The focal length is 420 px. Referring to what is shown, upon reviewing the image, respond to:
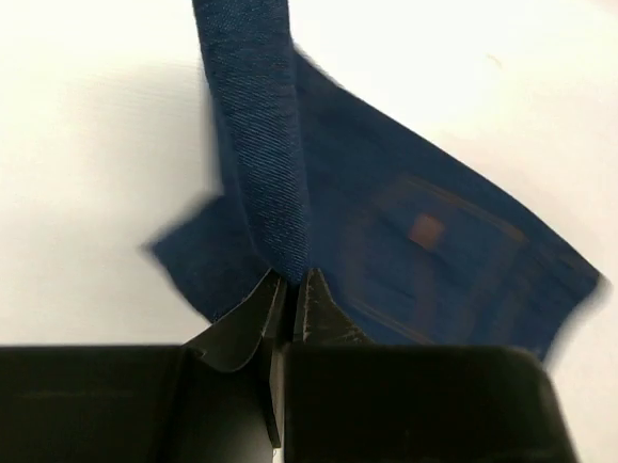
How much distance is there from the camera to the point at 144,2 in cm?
35.0

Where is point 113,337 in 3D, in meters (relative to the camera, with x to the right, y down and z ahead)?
(-0.186, 0.101, 0.398)

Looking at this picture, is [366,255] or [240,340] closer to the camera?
[240,340]

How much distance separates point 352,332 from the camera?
8.8 cm

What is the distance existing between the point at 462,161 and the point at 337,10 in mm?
186

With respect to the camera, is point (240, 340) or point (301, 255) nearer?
point (240, 340)

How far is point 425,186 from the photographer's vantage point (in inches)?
16.14

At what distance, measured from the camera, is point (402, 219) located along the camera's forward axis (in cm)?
40.9

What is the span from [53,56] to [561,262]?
53.0 centimetres

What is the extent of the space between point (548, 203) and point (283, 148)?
39.9 cm

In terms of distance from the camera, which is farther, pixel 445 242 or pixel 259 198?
pixel 445 242

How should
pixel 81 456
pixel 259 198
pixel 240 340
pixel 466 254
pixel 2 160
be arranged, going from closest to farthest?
pixel 81 456 < pixel 240 340 < pixel 259 198 < pixel 2 160 < pixel 466 254

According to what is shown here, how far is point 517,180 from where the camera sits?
1.402 ft

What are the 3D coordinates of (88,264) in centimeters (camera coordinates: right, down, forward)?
(-20.2, 3.0, 38.2)

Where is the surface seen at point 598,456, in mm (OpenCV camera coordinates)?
(357, 277, 511)

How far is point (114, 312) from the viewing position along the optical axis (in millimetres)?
394

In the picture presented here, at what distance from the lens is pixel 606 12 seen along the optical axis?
409 mm

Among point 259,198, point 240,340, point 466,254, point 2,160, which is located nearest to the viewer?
point 240,340

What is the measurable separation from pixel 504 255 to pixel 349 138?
203 millimetres

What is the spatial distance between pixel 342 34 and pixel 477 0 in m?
0.135

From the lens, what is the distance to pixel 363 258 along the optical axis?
405 mm

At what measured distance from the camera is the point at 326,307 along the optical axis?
0.103m

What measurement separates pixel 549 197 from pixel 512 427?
47.3 cm
